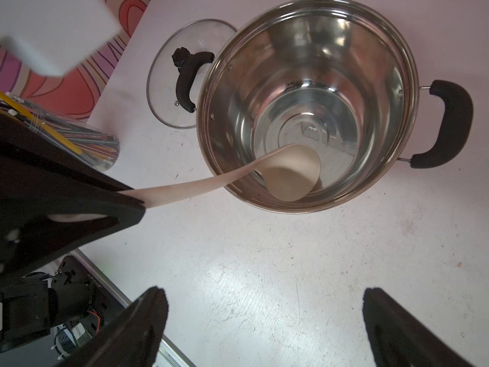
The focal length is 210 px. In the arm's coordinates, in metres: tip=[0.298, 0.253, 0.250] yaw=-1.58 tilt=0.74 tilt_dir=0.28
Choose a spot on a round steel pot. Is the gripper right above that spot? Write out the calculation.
Round steel pot: at (312, 77)
Going straight down, the gripper lands at: (308, 256)
Error right in the picture ~ 0.019 m
Error up in the picture ~ 0.273 m
Picture right, in the arm's axes = (cos(yaw), sin(yaw)) = (cos(-1.58), sin(-1.58)) = (-0.009, -1.000)
Picture up, in the arm's axes = (-sin(yaw), cos(yaw)) = (1.000, -0.009)
Move = error right * picture right + error up * picture up = 0.019 * (-0.009, -1.000) + 0.273 * (1.000, -0.009) = (0.273, -0.021) m
New position = tip + move = (0.298, 0.253) + (0.273, -0.021) = (0.571, 0.232) m
Distance to move = sqrt(0.273**2 + (-0.021)**2) = 0.274 m
Lined up (within 0.02 m)? 0.274 >= 0.02, so no
